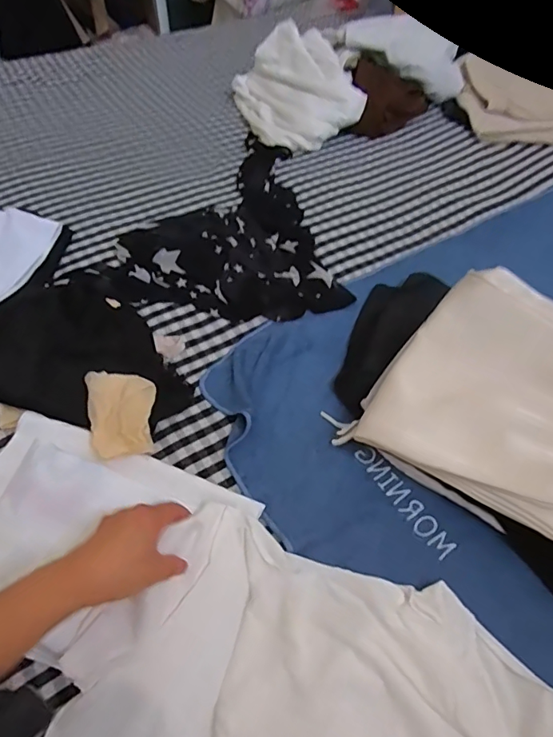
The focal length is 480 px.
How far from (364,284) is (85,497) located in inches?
20.51

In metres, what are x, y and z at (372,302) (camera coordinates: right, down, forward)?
(0.152, -0.104, 0.763)

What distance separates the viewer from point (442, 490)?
575 mm

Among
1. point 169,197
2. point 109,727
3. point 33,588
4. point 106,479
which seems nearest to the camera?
point 33,588

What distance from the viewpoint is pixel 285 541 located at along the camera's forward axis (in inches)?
21.64

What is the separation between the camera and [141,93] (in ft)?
3.951

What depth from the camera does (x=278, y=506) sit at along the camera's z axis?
1.895 feet

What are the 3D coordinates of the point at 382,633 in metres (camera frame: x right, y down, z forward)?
(0.103, 0.258, 0.472)

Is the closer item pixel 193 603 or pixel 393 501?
pixel 193 603

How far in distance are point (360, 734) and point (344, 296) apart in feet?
1.830

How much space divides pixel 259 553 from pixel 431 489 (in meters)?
0.221

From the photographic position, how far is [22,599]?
0.354 meters

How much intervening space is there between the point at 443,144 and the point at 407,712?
1.058 meters

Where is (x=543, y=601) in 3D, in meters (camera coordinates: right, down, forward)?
(0.287, 0.251, 0.522)

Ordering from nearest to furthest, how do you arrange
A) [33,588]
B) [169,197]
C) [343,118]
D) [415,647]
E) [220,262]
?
[33,588], [415,647], [220,262], [169,197], [343,118]

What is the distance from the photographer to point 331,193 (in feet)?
3.107

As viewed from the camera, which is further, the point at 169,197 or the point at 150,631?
the point at 169,197

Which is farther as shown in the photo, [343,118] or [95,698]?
[343,118]

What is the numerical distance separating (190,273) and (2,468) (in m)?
0.387

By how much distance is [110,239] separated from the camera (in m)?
0.835

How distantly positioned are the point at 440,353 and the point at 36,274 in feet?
2.007

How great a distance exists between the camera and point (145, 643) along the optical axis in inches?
17.41

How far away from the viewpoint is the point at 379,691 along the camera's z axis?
0.446m
